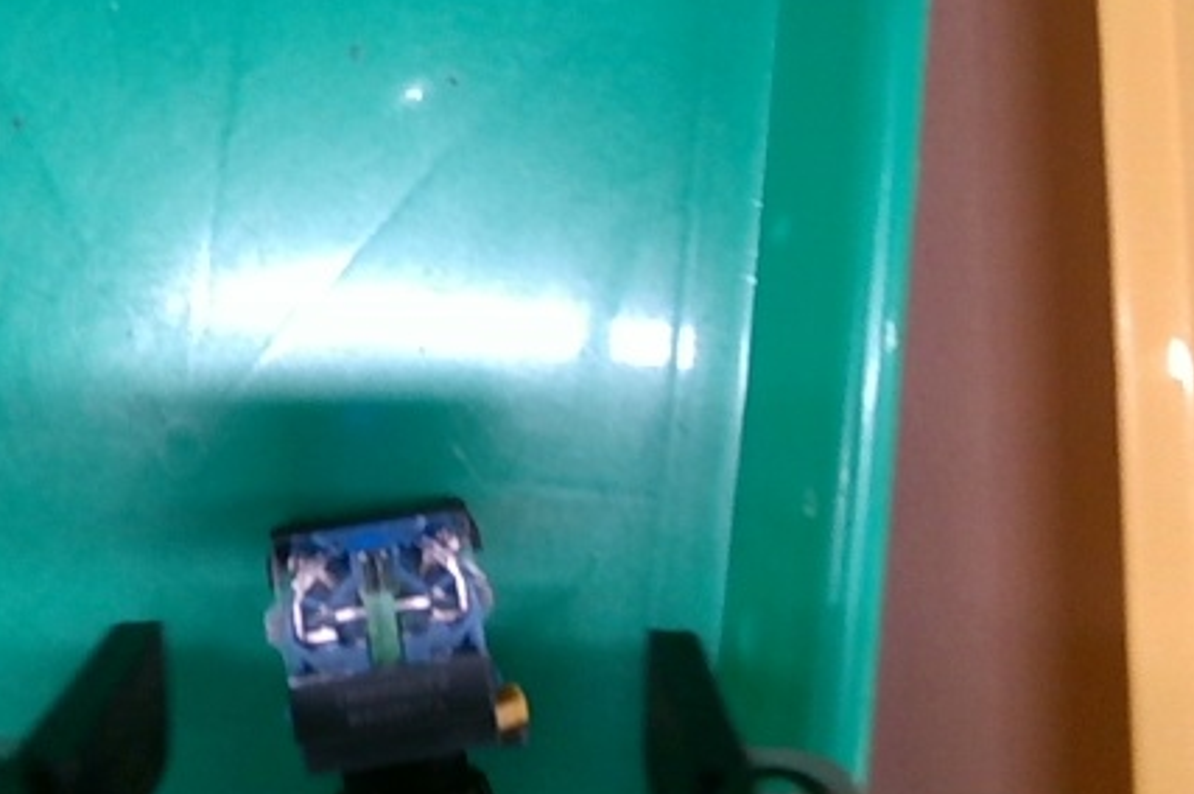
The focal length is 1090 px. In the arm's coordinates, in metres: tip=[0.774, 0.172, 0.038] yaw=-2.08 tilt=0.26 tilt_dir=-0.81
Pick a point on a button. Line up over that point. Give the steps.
Button: pixel (384, 627)
Going straight down, the gripper lands at: (412, 665)
Error right in the picture ~ -0.004 m
Error up in the picture ~ 0.006 m
Picture right, in the arm's axes = (cos(yaw), sin(yaw)) = (cos(-2.08), sin(-2.08)) = (-0.487, -0.873)
Picture up, in the arm's axes = (-sin(yaw), cos(yaw)) = (0.873, -0.487)
Move = error right * picture right + error up * picture up = -0.004 * (-0.487, -0.873) + 0.006 * (0.873, -0.487) = (0.007, 0.001) m
Goal = tip + move = (0.774, 0.172) + (0.007, 0.001) = (0.781, 0.173) m
Length of the move = sqrt(0.007**2 + 0.001**2) = 0.007 m
Lined up to begin with (within 0.02 m)? 0.007 < 0.02, so yes
